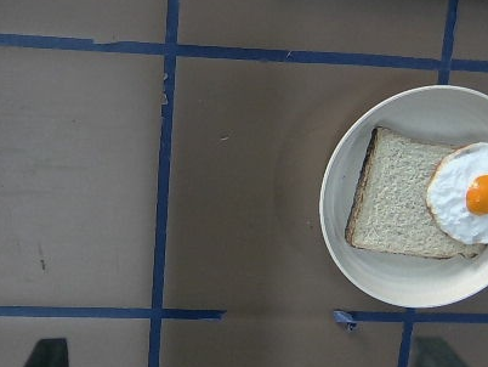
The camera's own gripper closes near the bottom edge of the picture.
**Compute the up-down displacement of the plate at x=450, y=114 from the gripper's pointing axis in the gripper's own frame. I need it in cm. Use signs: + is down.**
-5.1

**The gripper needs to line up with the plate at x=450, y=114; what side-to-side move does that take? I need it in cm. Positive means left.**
-21.1

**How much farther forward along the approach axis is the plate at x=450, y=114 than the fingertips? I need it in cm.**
34.0

